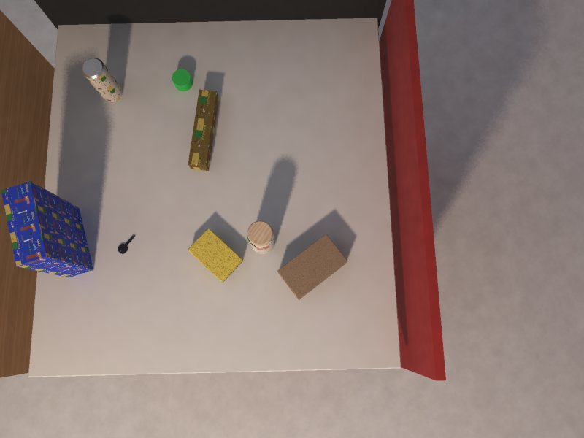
need distance the jar at (261, 237) to the spot at (223, 402)
[1] 61.8 centimeters
[2] 33.5 centimeters
[3] 114.0 centimeters
Answer: 3
From where this photo was taken, how far away is the jar at (261, 237)?
[1] 197.5 centimeters
[2] 59.2 centimeters
[3] 108.1 centimeters
Answer: 3
Depth ordering question: the box at (312, 266) in front of the spot at (545, 81) relative to the camera?
[1] No
[2] Yes
Answer: 2
Which one is deeper in the image, the spot at (502, 401) or the can at (102, 79)?
[1] the spot at (502, 401)
[2] the can at (102, 79)
Answer: 1
Going by depth from the camera, is the spot at (205, 251) the nearer one relative to the spot at (223, 402)?
[1] No
[2] Yes
Answer: 2
Is the cylinder at (182, 79) less than 190 centimeters away from where the picture was taken?
[1] Yes
[2] No
Answer: 1
